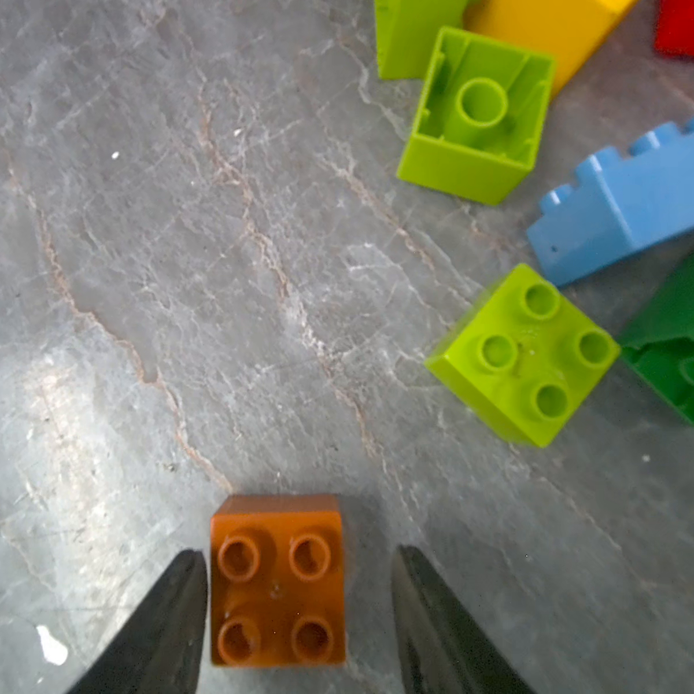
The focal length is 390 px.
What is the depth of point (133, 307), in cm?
12.1
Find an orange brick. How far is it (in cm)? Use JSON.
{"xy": [279, 623], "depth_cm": 8.3}
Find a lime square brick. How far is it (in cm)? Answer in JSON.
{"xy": [487, 68], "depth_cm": 10.6}
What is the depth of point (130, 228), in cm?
12.4
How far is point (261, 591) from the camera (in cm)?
8.5
